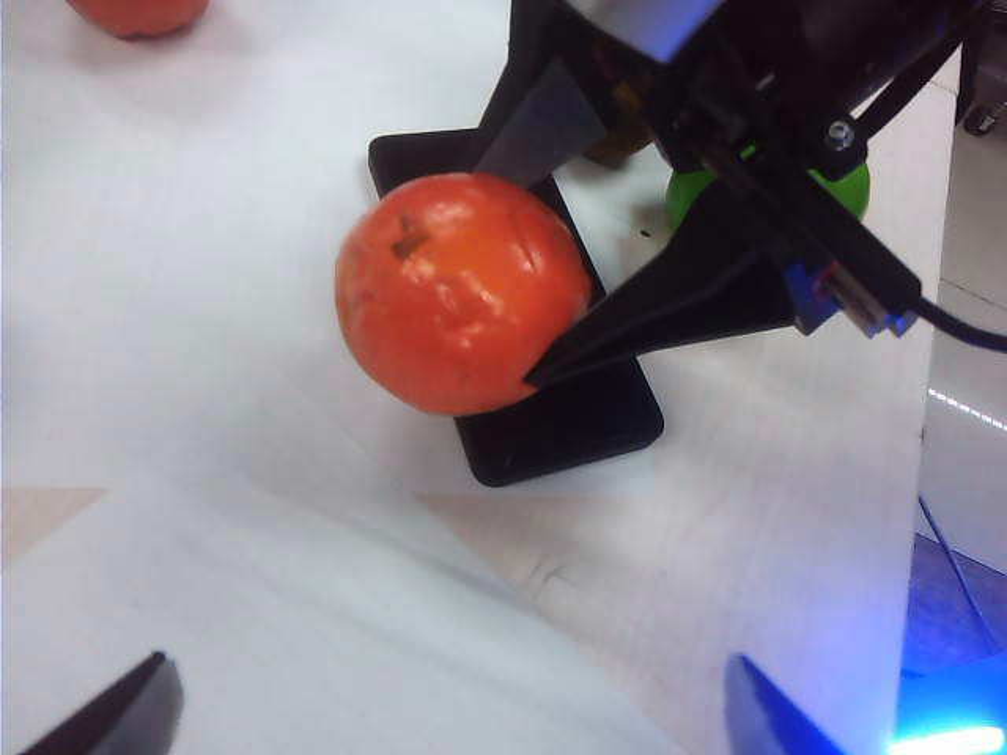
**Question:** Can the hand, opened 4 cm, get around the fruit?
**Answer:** no

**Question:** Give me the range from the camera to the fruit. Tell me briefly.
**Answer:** I'd say 19.2 cm.

